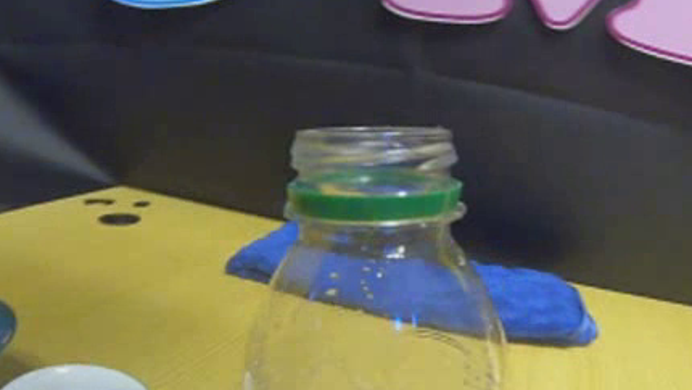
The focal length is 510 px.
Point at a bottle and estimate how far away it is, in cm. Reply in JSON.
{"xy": [377, 358], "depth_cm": 9.3}
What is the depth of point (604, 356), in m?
0.417
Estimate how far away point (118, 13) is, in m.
0.482
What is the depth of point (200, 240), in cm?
57.1
